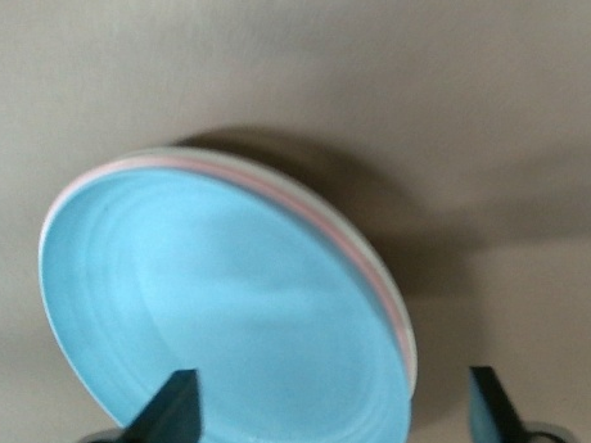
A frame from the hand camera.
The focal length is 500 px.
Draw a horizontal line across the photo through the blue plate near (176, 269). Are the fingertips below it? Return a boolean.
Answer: True
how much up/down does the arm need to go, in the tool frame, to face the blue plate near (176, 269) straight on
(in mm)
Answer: Up: 13 millimetres
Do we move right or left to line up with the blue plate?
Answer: Left
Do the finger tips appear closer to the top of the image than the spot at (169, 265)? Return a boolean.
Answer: False
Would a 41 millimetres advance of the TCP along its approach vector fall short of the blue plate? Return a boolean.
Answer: True
